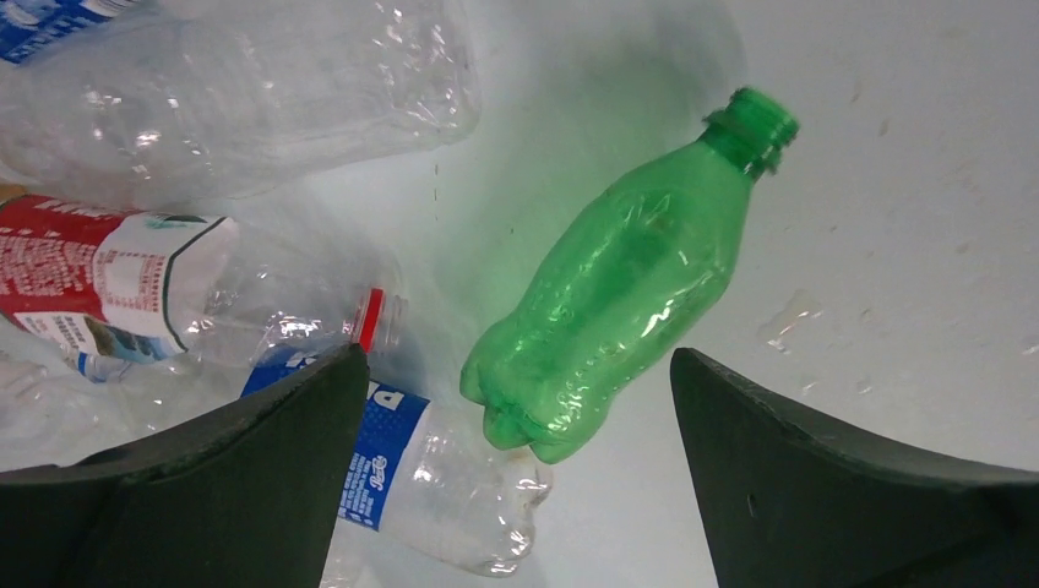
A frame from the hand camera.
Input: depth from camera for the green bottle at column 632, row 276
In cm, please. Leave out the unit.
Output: 18.5
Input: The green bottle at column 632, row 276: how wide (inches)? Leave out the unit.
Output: 2.2
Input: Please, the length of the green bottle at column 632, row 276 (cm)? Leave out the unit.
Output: 16.1
